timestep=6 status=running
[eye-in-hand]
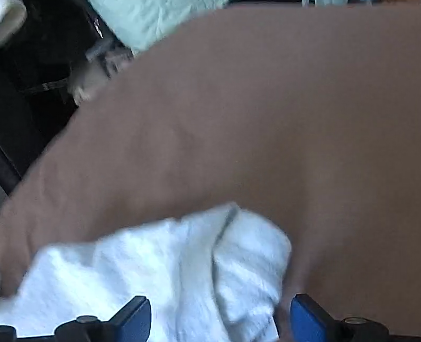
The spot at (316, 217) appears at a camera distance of 20.9cm.
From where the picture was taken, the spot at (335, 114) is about 25.1cm away.
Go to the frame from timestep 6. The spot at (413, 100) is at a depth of 22.2cm.
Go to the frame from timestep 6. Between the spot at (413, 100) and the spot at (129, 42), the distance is 65.5cm.
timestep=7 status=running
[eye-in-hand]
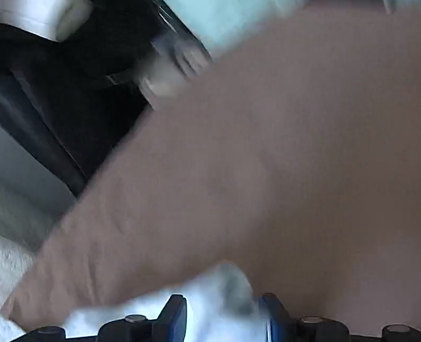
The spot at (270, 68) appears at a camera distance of 36.4cm.
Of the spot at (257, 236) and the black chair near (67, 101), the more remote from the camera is the black chair near (67, 101).
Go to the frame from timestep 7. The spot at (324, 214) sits 22.2cm from the camera.
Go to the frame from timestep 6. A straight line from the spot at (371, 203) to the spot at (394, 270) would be 4.2cm long.
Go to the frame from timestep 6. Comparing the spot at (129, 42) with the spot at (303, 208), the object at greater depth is the spot at (129, 42).
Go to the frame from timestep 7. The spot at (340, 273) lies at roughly 19.2cm from the camera.
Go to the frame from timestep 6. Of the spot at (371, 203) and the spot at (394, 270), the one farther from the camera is the spot at (371, 203).
